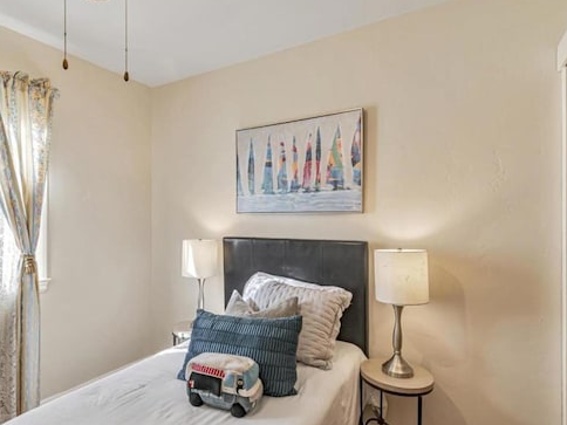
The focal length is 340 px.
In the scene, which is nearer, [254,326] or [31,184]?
[254,326]

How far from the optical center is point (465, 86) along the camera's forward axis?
1966 mm

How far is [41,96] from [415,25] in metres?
2.46

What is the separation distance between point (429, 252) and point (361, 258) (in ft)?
1.25

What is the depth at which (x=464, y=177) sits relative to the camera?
196cm

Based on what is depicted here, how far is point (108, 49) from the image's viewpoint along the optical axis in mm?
2436

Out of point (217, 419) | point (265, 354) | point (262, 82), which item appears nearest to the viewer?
point (217, 419)

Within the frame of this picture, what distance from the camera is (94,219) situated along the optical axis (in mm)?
2636

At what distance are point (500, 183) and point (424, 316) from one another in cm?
84

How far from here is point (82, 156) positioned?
255cm

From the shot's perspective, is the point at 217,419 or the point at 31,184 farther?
the point at 31,184

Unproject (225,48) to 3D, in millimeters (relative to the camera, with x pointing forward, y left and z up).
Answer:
(2469, 435, 1204)

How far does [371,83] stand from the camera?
220 cm

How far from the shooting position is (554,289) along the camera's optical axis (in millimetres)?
1762

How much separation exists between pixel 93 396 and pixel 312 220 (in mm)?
1594

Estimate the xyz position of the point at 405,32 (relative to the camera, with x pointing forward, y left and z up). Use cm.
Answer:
(212, -73, 109)

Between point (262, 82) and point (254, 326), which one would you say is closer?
point (254, 326)

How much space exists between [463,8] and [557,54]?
0.54 meters

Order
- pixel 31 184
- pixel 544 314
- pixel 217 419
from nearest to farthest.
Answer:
pixel 217 419, pixel 544 314, pixel 31 184

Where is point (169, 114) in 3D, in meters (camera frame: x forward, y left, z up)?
(3.04, 1.06, 0.90)

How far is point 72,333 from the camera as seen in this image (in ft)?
8.01

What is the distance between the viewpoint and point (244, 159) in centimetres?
260

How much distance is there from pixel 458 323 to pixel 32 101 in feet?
9.83
